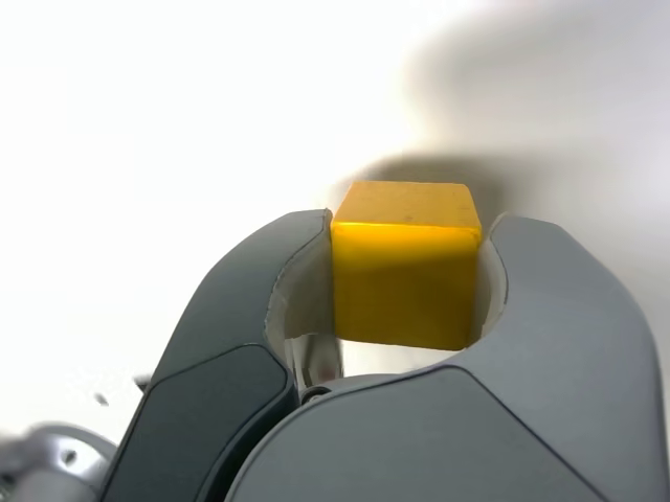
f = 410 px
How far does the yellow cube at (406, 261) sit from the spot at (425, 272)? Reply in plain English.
approx 0.6 centimeters

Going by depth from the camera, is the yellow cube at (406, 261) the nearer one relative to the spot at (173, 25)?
Yes

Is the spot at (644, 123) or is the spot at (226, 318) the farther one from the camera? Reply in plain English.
Farther: the spot at (644, 123)

